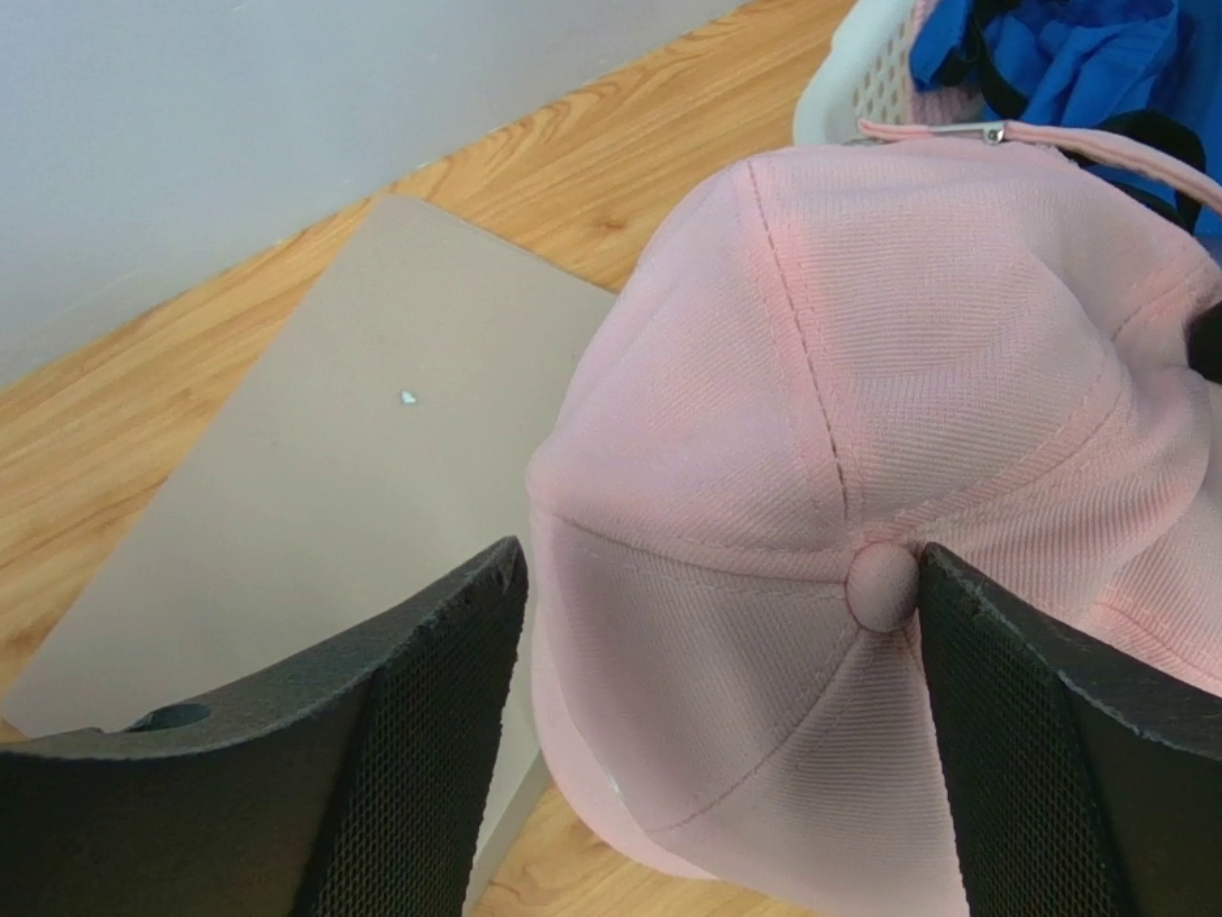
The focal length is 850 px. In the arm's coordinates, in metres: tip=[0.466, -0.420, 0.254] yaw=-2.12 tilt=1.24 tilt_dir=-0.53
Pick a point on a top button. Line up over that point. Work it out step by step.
Top button: at (879, 585)
Spot straight below the gripper: (719, 562)
Gap right in the image ≈ 0.027 m
Gap up in the image ≈ -0.006 m
Image right, in the arm's axes = (cos(yaw), sin(yaw)) = (cos(-2.12), sin(-2.12)) = (-0.522, -0.853)
Image up, in the arm's axes = (-sin(yaw), cos(yaw)) = (0.853, -0.522)
Move = gap right × image right + gap up × image up = 0.027 × (-0.522, -0.853) + (-0.006) × (0.853, -0.522) = (-0.019, -0.020) m
Target = tip + move = (0.466, -0.420) + (-0.019, -0.020) = (0.447, -0.440) m
Length of the move = √((-0.019)² + (-0.020)²) = 0.028 m
Lined up already (within 0.02 m)? 0.028 ≥ 0.02, so no
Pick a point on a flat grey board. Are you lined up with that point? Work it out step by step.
Flat grey board: at (329, 486)
Spot straight below the gripper: (719, 562)
Gap right in the image ≈ -0.199 m
Gap up in the image ≈ 0.093 m
Image right, in the arm's axes = (cos(yaw), sin(yaw)) = (cos(-2.12), sin(-2.12)) = (-0.522, -0.853)
Image up, in the arm's axes = (-sin(yaw), cos(yaw)) = (0.853, -0.522)
Move = gap right × image right + gap up × image up = -0.199 × (-0.522, -0.853) + 0.093 × (0.853, -0.522) = (0.183, 0.121) m
Target = tip + move = (0.466, -0.420) + (0.183, 0.121) = (0.649, -0.299) m
Length of the move = √(0.183² + 0.121²) = 0.219 m
Lined up (within 0.02 m)? 0.219 ≥ 0.02, so no
